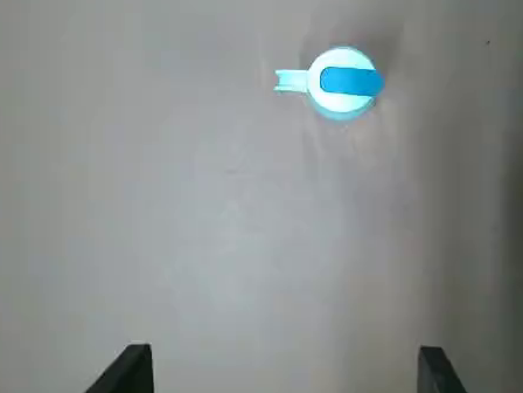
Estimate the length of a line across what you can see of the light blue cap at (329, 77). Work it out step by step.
Physical size ≈ 5.6 cm
Edges: (315, 105), (346, 47)
Size in the image = √((346 − 315)² + (105 − 47)²) = 66 px
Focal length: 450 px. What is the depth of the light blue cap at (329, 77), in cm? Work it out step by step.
Distance from the camera = focal length × physical size / size in the image = 450 × 5.6 / 66 = 38.2 cm
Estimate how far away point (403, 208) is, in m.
0.603
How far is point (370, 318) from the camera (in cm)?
63.4
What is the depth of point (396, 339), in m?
0.638
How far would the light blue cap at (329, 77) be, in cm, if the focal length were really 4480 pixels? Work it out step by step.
Distance from the camera = focal length × physical size / size in the image = 4480 × 5.6 / 66 = 380.1 cm
